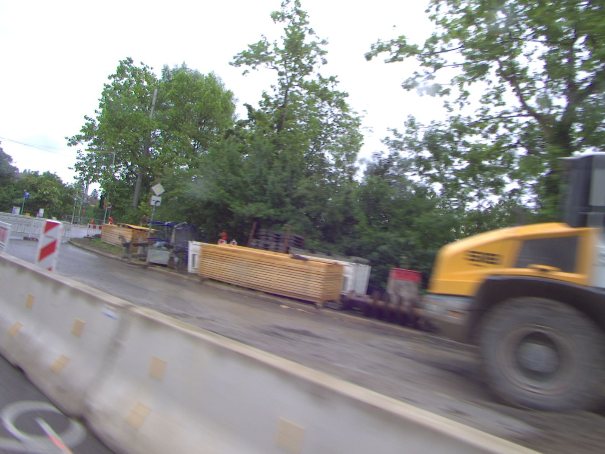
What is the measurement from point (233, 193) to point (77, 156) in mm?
20329

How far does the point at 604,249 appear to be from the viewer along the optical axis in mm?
4154

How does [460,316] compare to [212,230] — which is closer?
[460,316]

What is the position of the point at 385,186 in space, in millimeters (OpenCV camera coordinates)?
(2916, -1361, 13058)

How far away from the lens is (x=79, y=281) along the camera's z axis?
28.9 feet

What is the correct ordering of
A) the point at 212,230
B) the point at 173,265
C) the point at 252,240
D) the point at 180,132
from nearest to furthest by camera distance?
the point at 252,240 < the point at 173,265 < the point at 212,230 < the point at 180,132

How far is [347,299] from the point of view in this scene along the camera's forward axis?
909 cm

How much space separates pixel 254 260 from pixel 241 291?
0.90 metres

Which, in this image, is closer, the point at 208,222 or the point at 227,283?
the point at 227,283

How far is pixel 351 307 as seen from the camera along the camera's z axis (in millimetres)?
9169

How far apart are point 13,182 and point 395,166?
63.6 m

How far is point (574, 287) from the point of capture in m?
3.92

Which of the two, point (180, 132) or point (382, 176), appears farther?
point (180, 132)

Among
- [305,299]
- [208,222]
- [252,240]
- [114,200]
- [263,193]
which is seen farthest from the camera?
[114,200]

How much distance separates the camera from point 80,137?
91.7 ft

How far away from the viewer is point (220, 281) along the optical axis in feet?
39.1

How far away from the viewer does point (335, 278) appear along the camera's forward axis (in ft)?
32.4

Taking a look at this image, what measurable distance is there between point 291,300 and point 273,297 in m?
0.57

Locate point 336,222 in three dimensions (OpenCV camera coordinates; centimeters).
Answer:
(127, -17, 1370)

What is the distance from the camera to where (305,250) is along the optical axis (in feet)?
42.3

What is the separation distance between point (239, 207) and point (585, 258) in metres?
10.7

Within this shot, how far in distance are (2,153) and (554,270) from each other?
236 feet

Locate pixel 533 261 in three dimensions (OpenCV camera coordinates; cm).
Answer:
(294, 43, 458)
